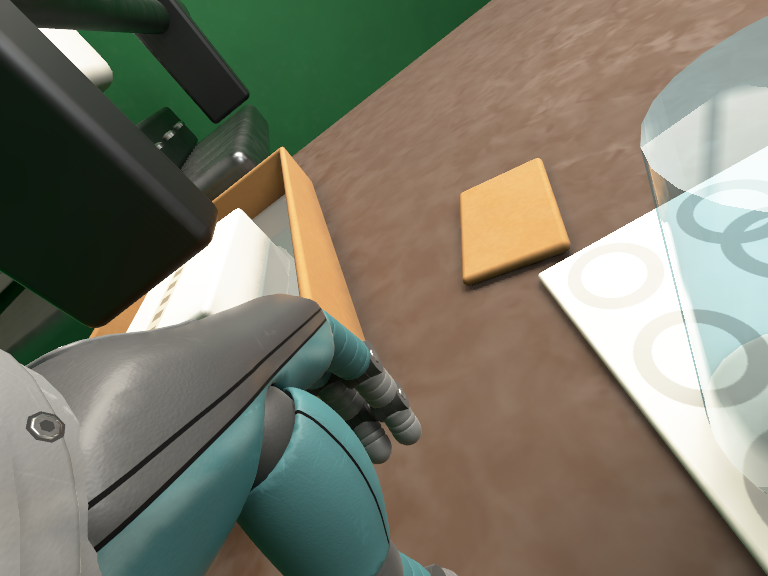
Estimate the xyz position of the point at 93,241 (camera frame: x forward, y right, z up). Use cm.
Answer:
(36.1, -25.2, 4.0)

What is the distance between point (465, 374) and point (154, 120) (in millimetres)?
1385

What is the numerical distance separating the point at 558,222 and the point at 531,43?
0.534m

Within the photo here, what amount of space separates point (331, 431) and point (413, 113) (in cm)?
84.9

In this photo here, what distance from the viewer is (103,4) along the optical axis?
72.5cm

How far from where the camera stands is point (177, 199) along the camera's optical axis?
0.371 metres

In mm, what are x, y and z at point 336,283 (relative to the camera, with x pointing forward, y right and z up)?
(474, -54, 5)

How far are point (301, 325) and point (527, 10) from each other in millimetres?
1023

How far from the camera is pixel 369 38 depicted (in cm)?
209.2

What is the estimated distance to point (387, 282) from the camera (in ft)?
1.585

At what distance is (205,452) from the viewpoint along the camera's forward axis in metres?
0.063

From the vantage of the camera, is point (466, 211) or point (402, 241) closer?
point (466, 211)

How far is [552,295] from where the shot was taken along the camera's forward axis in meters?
0.330

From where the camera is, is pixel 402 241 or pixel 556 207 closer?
pixel 556 207

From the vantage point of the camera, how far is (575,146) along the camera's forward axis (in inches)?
17.95

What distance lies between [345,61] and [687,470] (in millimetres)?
2306

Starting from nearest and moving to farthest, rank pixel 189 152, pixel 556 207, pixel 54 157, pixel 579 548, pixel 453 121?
pixel 579 548 → pixel 54 157 → pixel 556 207 → pixel 453 121 → pixel 189 152

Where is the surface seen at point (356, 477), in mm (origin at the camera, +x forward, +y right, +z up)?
(89, -6, -41)

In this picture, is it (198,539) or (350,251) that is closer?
(198,539)

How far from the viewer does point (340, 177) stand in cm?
82.9

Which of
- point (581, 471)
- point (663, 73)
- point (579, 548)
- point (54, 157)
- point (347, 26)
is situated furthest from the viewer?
point (347, 26)

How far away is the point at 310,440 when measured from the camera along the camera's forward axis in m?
0.085

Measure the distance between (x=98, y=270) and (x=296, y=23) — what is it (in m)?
2.047
